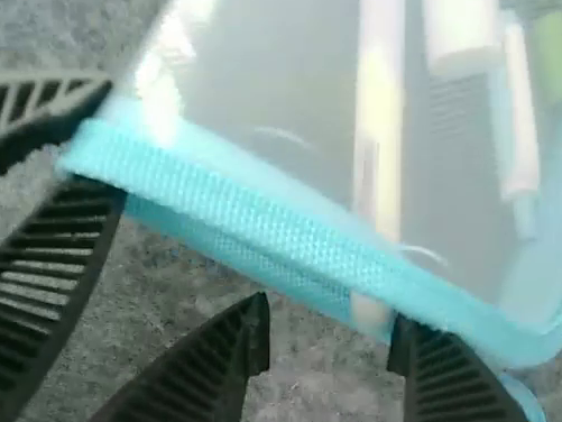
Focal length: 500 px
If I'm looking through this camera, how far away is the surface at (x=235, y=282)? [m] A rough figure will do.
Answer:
About 0.21 metres.
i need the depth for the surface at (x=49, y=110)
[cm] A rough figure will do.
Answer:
About 11 centimetres.
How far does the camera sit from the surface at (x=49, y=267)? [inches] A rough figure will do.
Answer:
About 4 inches.
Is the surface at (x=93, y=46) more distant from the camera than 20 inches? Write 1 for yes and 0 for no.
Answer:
0
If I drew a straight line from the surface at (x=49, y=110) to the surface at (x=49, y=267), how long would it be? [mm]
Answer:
About 31 millimetres.
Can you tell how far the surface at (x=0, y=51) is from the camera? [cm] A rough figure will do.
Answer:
About 20 centimetres.
